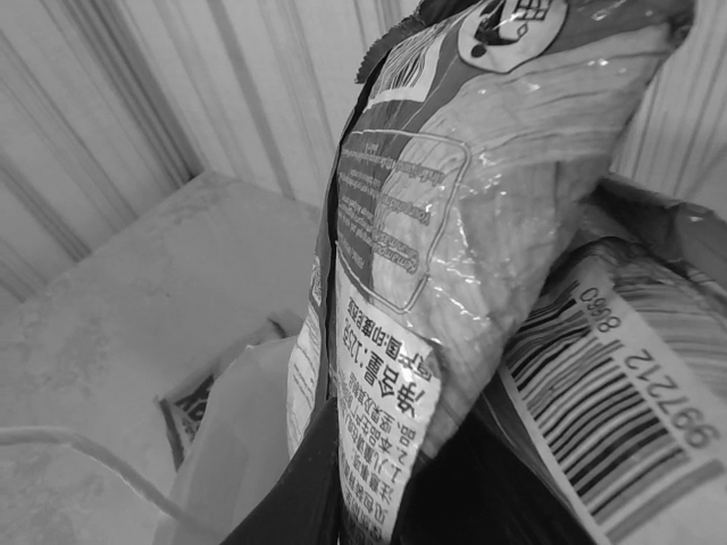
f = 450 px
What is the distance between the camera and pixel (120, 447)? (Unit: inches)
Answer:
roughly 19.1 inches
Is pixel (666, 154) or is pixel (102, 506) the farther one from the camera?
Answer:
pixel (102, 506)
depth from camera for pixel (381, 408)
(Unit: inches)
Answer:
roughly 2.5 inches
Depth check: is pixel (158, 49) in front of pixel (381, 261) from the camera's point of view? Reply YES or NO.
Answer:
NO
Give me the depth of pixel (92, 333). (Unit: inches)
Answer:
roughly 24.7 inches
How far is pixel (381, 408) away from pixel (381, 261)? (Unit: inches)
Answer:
roughly 0.8 inches
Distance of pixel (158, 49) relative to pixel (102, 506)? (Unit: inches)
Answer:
roughly 25.3 inches
